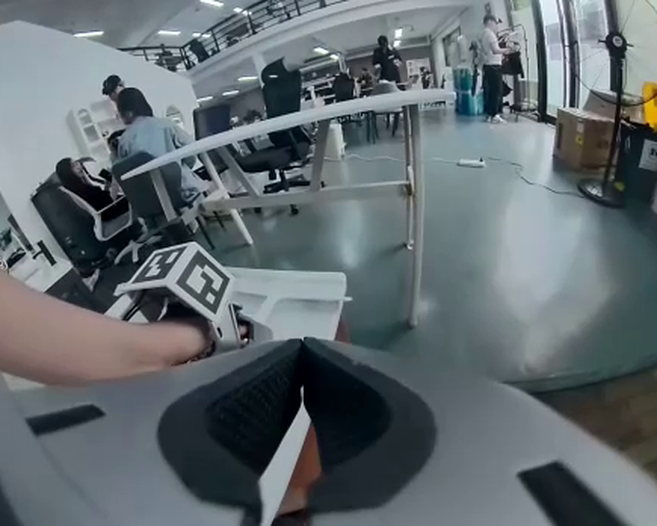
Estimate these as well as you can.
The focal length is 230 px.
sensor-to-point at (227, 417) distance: 0.2 ft
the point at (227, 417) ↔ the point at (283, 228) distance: 5.0 ft
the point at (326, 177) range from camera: 7.0 ft
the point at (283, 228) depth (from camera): 5.1 ft
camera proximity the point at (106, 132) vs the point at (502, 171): The point at (502, 171)
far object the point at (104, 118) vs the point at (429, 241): The point at (104, 118)
